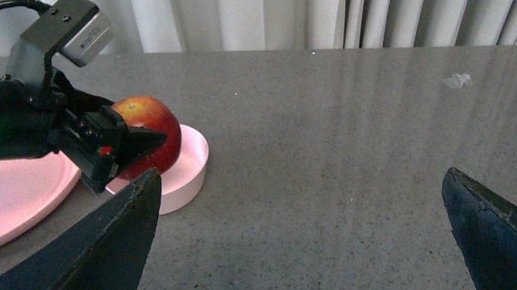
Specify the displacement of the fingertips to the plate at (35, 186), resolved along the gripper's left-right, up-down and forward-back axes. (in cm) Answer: left by 29.0 cm, down by 21.6 cm and forward by 21.7 cm
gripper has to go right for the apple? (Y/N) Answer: N
